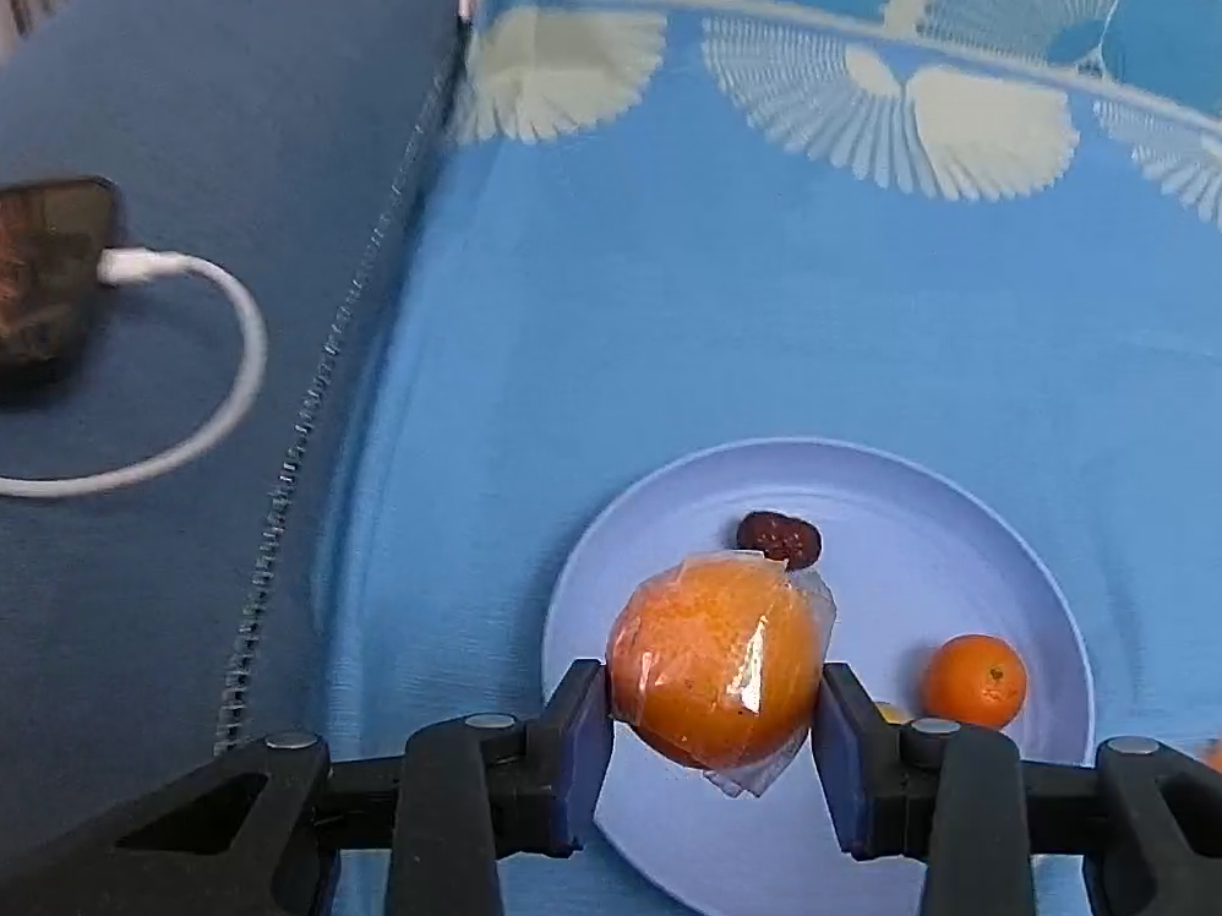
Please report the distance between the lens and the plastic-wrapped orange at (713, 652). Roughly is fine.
About 13 centimetres from the camera.

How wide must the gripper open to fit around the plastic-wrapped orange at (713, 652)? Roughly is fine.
Around 3 centimetres across.

